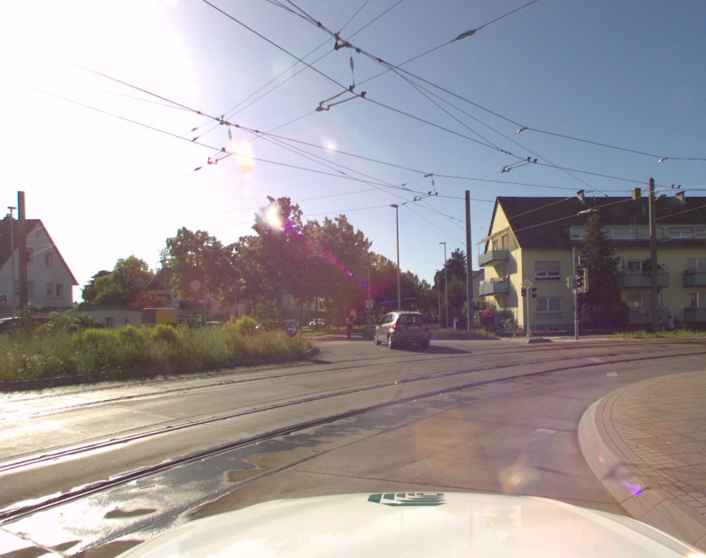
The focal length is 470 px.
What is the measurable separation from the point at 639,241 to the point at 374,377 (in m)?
33.3

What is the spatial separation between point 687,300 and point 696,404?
36340mm

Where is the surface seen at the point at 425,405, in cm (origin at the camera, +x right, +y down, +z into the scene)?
(126, 211, 762)

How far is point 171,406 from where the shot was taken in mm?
8228

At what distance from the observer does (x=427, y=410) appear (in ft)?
23.5

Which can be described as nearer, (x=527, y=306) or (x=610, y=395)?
(x=610, y=395)

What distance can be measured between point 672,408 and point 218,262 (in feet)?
158

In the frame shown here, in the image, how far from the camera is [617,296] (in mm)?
30057

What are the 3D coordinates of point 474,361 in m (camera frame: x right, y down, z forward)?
(3.76, 2.46, 13.69)

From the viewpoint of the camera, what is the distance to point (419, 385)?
9.47 m

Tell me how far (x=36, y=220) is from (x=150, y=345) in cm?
3767

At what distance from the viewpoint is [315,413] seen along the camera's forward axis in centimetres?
711

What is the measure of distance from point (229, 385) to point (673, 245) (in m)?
37.3

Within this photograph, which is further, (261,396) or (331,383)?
(331,383)

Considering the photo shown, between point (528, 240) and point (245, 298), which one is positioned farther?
point (245, 298)

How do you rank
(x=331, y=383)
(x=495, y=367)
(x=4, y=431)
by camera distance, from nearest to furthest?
(x=4, y=431)
(x=331, y=383)
(x=495, y=367)

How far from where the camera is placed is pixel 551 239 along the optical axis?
35.6m

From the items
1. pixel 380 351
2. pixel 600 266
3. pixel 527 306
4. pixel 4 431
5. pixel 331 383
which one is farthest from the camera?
pixel 527 306

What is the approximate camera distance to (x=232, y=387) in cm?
1001

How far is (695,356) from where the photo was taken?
12957 mm

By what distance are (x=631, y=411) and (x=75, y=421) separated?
7.91 meters

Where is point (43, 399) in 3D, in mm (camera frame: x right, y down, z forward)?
(-5964, 2340, 9625)

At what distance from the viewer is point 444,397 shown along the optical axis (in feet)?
26.8
